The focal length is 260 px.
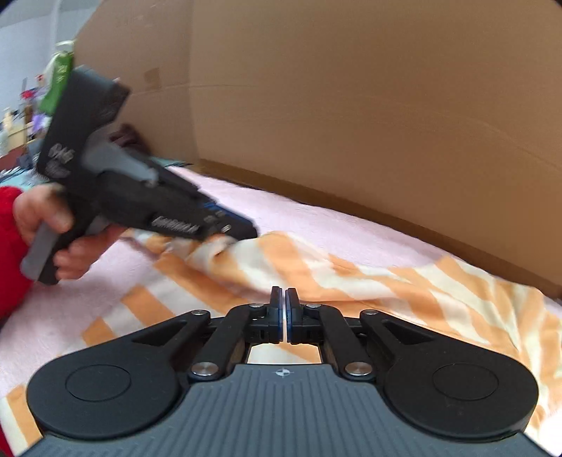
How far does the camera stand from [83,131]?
105 mm

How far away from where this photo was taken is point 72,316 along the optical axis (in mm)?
175

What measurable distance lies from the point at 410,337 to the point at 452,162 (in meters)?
0.241

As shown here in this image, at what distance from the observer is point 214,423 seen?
0.128 ft

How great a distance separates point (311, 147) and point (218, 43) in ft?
0.693

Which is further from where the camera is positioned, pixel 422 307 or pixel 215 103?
pixel 215 103

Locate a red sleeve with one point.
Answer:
[7, 246]

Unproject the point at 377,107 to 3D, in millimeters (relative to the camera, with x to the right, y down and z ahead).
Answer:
(101, -135, 253)

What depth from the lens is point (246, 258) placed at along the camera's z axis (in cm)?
21.1

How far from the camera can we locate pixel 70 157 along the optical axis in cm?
10.8

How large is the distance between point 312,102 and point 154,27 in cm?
35.4

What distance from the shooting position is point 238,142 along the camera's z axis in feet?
1.210

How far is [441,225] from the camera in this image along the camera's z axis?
0.276 meters

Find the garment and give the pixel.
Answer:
(369, 281)

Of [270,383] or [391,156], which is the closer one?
[270,383]

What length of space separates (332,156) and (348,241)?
106mm

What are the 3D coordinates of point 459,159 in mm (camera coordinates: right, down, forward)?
(187, -77, 231)

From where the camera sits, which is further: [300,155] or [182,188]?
[300,155]

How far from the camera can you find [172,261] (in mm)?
245
